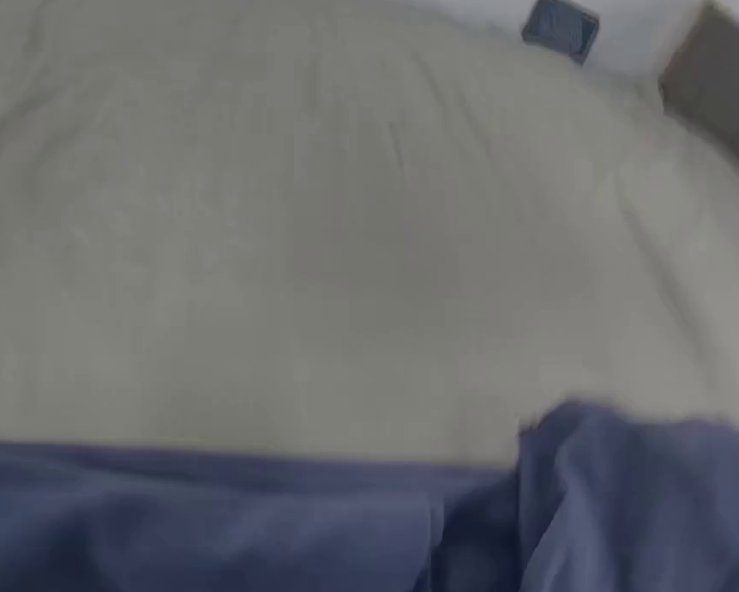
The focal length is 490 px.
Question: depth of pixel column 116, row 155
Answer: Looks like 24.1 cm.

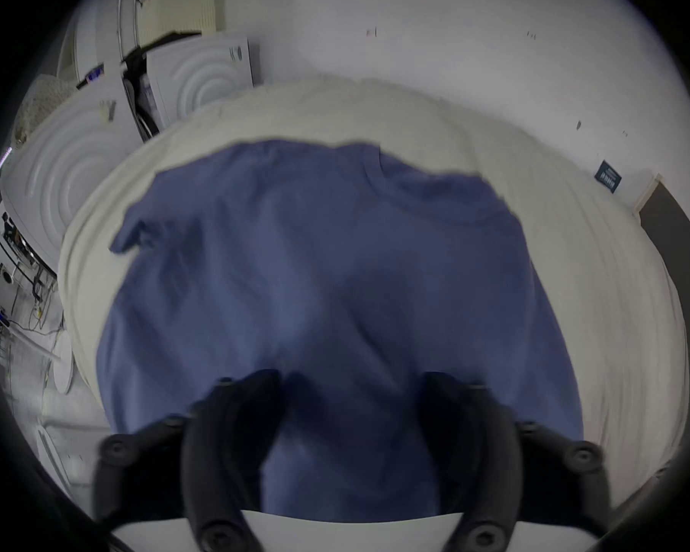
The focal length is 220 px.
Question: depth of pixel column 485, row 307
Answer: Looks like 15.1 cm.

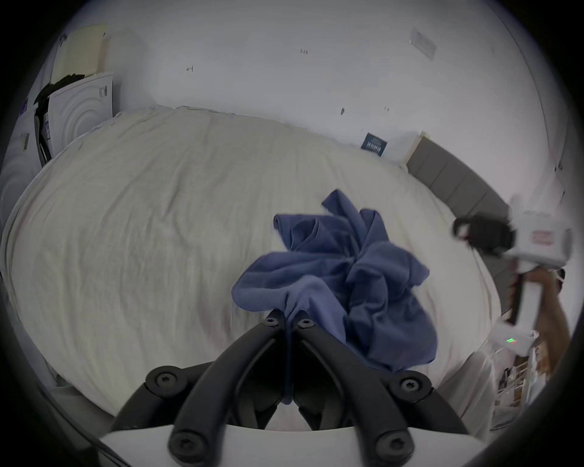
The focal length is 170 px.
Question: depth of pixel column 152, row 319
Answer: Looks like 13.0 cm.

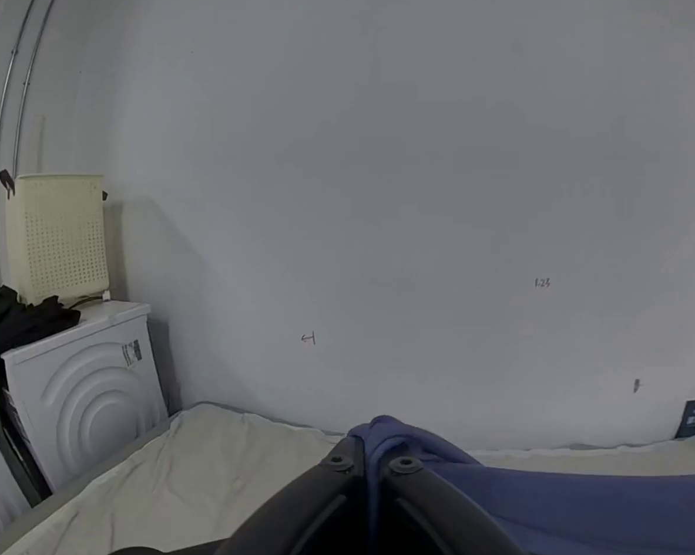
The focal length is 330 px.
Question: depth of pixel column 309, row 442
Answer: Looks like 87.3 cm.

